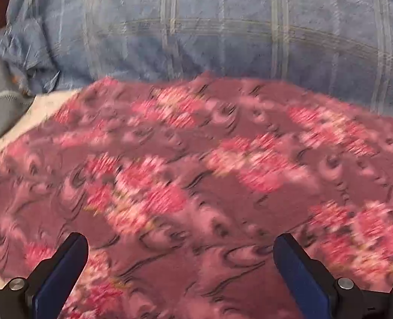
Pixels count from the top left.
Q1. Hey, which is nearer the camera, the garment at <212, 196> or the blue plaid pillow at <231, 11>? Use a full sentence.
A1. Depth-wise, of the garment at <212, 196> and the blue plaid pillow at <231, 11>, the nearer is the garment.

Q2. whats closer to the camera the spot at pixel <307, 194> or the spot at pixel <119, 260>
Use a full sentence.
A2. Measured from the camera, the closer of the spot at pixel <307, 194> and the spot at pixel <119, 260> is the spot at pixel <119, 260>.

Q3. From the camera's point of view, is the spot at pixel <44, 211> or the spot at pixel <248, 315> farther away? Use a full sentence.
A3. Of the spot at pixel <248, 315> and the spot at pixel <44, 211>, the one farther from the camera is the spot at pixel <44, 211>.

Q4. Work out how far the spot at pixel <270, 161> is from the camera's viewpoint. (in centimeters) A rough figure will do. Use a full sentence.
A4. From the lens, the spot at pixel <270, 161> is about 19 cm away.

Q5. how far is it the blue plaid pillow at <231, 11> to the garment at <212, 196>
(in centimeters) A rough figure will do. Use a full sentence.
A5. The segment joining the blue plaid pillow at <231, 11> and the garment at <212, 196> has a length of 25 cm.

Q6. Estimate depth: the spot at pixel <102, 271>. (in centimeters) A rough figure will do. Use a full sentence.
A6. Looking through the camera, the spot at pixel <102, 271> is about 12 cm away.

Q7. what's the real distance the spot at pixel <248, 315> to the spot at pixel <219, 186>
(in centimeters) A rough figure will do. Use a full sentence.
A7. The distance separating the spot at pixel <248, 315> and the spot at pixel <219, 186> is roughly 10 cm.

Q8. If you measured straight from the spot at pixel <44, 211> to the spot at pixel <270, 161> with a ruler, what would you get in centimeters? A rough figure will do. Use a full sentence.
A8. The straight-line distance between the spot at pixel <44, 211> and the spot at pixel <270, 161> is 19 cm.

